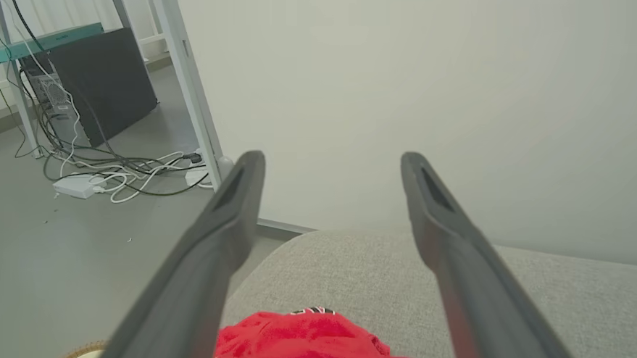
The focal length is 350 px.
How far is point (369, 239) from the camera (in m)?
0.362
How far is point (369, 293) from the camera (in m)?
0.282
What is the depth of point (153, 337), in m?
0.055
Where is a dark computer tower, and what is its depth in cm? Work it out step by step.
Location: (97, 67)
Endpoints: (75, 41), (107, 139)
Apparent size = √((107 − 75)² + (139 − 41)²) = 103 px
Real size ≈ 43.8 cm
Depth = focal length × real size / apparent size = 350 × 43.8 / 103 = 148.8 cm
